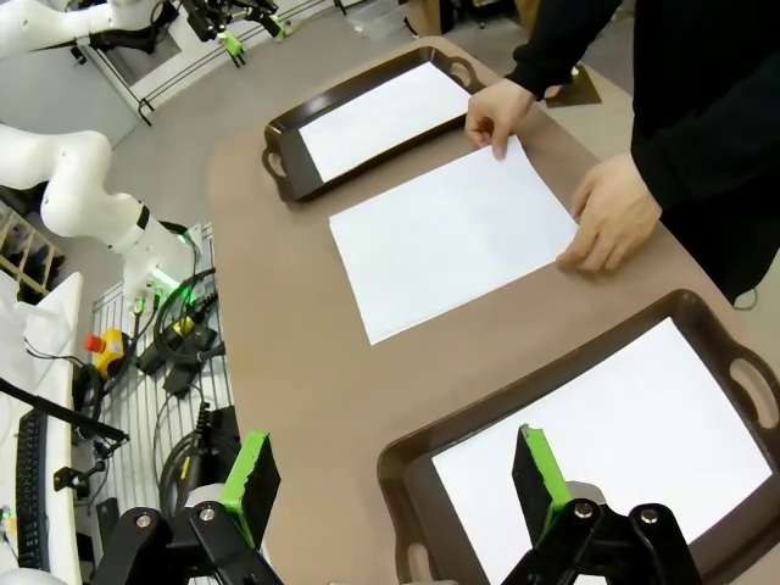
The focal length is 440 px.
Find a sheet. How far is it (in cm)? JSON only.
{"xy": [475, 224], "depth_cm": 55.9}
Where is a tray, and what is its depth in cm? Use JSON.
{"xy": [427, 523], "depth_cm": 39.3}
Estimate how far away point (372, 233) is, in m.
0.613
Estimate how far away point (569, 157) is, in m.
0.569
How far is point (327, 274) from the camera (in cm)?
60.2
